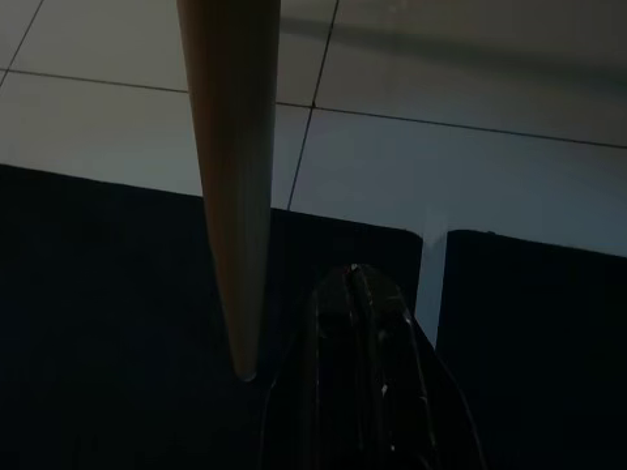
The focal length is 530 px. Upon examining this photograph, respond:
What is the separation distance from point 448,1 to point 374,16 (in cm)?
13.3

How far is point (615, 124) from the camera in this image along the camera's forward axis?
830mm

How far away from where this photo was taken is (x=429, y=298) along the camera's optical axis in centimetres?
74.3

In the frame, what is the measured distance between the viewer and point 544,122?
2.754 ft

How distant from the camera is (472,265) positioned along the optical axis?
29.88 inches

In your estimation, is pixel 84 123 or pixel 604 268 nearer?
pixel 604 268

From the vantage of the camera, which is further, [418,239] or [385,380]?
[418,239]

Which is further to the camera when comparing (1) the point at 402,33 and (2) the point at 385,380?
(1) the point at 402,33

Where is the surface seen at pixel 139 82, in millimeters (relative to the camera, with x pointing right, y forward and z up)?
(-308, 928, 268)

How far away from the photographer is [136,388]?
74.1 cm

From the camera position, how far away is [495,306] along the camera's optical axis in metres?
0.73

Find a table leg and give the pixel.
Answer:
(227, 142)

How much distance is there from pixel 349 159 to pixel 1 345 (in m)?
0.59

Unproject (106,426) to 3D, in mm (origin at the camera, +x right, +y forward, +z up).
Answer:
(-282, 727, -260)

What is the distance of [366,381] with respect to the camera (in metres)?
0.07

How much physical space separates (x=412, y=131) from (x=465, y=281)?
0.850ft

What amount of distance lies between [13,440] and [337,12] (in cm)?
83.9

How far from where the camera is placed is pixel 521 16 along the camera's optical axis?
2.944 ft
